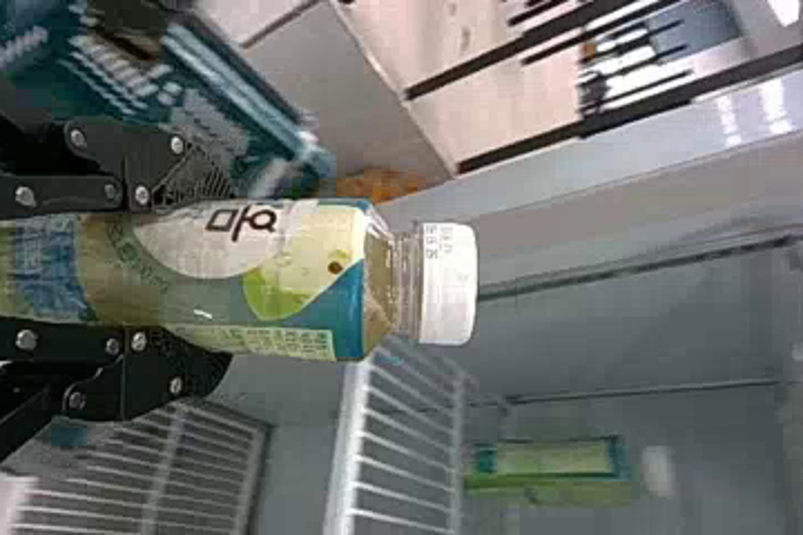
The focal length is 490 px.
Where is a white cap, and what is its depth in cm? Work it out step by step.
Position in the image: (449, 297)
Edges: (447, 344), (450, 224)
Apparent size = √((450 − 447)² + (344 − 224)²) = 120 px
Actual size ≈ 3.8 cm
Distance = focal length × actual size / apparent size = 490 × 3.8 / 120 = 15.5 cm
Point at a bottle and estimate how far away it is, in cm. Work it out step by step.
Position in the image: (268, 277)
Edges: (230, 201), (230, 351)
Apparent size = 351 − 201 = 150 px
Actual size ≈ 4.8 cm
Distance = focal length × actual size / apparent size = 490 × 4.8 / 150 = 15.7 cm
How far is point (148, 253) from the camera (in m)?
0.147
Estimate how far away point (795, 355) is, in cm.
37.0
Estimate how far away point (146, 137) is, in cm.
14.2
